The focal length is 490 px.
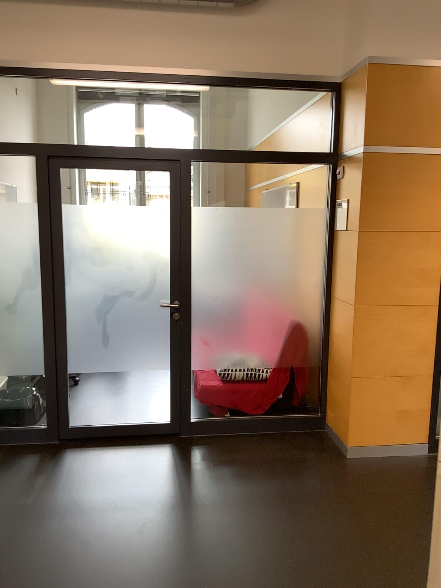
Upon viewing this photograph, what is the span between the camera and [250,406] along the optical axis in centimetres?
385

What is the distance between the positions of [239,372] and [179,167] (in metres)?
1.60

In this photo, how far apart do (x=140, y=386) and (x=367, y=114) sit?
8.10ft

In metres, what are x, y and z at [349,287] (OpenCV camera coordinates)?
(0.90, 0.00, 3.40)

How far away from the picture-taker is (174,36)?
11.1ft

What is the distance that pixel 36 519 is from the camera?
2654 mm

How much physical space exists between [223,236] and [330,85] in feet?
4.36

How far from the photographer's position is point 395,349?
11.0 feet

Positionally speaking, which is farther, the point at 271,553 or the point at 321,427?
the point at 321,427

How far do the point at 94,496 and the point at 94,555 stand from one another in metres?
0.53

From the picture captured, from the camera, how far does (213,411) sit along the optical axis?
3.89 meters

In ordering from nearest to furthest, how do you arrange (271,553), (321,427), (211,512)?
(271,553)
(211,512)
(321,427)

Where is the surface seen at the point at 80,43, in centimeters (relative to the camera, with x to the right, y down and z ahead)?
(-93, -163, 327)

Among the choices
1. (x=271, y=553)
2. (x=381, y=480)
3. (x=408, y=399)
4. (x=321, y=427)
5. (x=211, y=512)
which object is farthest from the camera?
(x=321, y=427)

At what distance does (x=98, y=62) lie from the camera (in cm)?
327

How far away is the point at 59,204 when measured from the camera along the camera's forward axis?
3457mm

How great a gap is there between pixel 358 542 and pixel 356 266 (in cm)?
164

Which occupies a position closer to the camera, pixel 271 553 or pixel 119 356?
pixel 271 553

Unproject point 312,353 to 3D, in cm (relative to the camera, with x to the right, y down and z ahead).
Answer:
(73, 52, 386)

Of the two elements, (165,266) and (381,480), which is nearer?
(381,480)

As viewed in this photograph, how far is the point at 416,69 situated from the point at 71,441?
138 inches

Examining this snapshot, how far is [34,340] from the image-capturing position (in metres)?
3.54

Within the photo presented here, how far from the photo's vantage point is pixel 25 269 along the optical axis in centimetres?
348
